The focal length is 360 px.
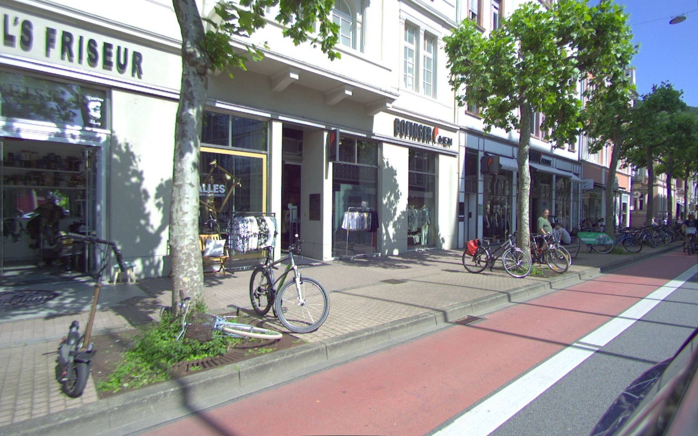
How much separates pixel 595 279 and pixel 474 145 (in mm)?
8922

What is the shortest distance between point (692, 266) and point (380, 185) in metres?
10.1

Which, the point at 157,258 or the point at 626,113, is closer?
the point at 157,258

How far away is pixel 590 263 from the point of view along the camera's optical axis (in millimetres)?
10972

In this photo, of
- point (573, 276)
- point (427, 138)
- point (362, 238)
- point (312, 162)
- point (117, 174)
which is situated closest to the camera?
point (117, 174)

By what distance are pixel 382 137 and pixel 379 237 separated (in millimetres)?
3274

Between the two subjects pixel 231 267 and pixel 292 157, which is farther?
pixel 292 157

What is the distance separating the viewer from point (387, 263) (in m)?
10.6

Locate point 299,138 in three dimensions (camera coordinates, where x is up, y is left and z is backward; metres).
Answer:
(2.37, 1.48, -11.76)

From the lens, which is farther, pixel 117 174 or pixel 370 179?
pixel 370 179

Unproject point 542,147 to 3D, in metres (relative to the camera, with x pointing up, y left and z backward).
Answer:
(3.86, -12.00, -21.81)

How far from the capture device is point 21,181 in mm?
9705

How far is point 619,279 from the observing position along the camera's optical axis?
894cm

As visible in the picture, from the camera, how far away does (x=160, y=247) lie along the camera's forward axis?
7859 millimetres

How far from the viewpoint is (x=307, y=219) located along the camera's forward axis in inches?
453

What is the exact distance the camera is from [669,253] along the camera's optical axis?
52.5 ft

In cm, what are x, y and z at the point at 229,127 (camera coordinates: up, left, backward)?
(207, 286, -901)

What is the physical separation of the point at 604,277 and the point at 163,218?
10937 mm

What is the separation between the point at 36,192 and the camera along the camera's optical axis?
10007 mm

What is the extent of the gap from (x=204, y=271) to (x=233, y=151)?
2947mm

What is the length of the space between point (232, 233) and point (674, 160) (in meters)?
30.5

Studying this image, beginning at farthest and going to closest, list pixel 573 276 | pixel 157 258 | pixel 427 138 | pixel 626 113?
pixel 626 113
pixel 427 138
pixel 573 276
pixel 157 258

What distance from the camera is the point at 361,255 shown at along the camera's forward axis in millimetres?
11842
